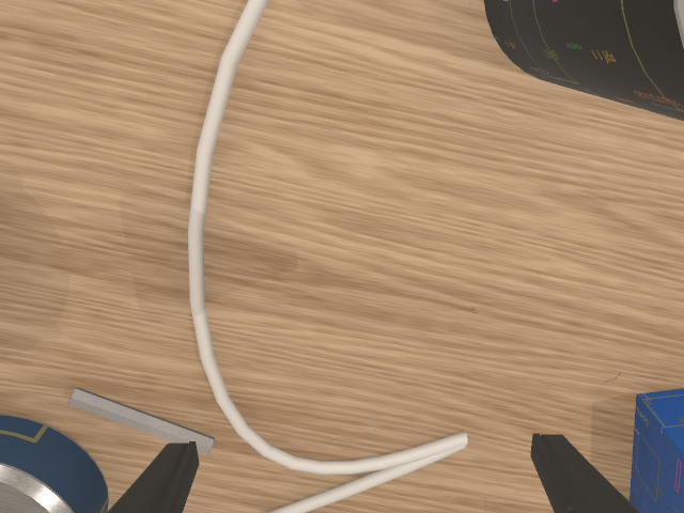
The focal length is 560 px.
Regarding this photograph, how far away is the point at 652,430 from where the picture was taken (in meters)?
0.234

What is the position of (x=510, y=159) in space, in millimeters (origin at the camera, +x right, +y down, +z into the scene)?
(62, -36, 206)

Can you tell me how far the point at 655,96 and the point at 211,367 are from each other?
189mm

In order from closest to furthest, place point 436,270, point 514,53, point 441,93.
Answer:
point 514,53, point 441,93, point 436,270

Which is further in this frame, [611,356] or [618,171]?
[611,356]

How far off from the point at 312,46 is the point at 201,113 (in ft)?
0.151

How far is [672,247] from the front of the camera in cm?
21.9

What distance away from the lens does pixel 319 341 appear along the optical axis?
0.773ft

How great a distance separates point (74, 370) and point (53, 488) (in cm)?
4.8

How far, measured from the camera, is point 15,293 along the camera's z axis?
0.227 meters

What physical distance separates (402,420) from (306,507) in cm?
6.4

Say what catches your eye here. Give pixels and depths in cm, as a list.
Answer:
- can [46, 470]: 23.1 cm

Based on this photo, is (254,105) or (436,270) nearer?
(254,105)

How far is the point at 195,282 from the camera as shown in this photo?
0.718ft

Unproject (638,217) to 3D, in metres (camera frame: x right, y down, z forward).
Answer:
(0.113, -0.015, 0.214)

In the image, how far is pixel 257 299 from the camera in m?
0.228

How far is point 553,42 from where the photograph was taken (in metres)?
0.133

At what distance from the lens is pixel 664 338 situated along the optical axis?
235mm
